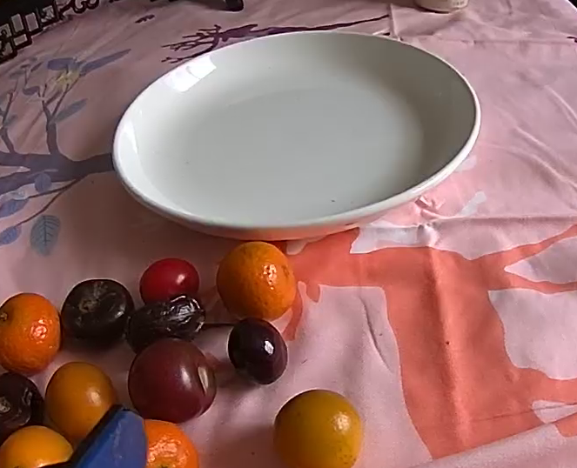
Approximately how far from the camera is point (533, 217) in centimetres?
29.9

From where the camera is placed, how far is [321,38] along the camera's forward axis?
45.3cm

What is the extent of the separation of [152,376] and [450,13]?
517mm

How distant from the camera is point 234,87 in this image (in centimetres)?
44.4

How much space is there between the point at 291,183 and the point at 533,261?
0.521 feet

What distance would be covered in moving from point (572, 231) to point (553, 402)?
11.7cm

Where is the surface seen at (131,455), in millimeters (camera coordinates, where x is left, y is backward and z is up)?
(35, -106, -47)

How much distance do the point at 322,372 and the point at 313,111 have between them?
0.23m

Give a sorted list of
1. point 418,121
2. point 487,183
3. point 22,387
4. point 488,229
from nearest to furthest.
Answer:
point 22,387
point 488,229
point 487,183
point 418,121

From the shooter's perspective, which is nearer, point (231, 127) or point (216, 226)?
point (216, 226)

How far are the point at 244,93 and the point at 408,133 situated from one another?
0.489 ft

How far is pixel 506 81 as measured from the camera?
41.9 cm

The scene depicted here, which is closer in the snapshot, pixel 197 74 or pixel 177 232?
pixel 177 232

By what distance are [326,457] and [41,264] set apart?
23.6 cm

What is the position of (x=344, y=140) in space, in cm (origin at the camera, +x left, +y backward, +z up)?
(-3.8, -37.4, 6.6)

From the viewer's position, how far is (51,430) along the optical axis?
0.21 m

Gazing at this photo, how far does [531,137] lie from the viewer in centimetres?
35.7

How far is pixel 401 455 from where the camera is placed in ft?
0.69

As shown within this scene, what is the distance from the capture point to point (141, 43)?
0.58 m

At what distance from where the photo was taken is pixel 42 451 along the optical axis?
0.653 feet

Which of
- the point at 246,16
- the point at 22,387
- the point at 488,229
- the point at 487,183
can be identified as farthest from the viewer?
the point at 246,16

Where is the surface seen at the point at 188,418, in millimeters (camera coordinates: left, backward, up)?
(46, -223, -80)

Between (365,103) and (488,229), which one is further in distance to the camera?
(365,103)
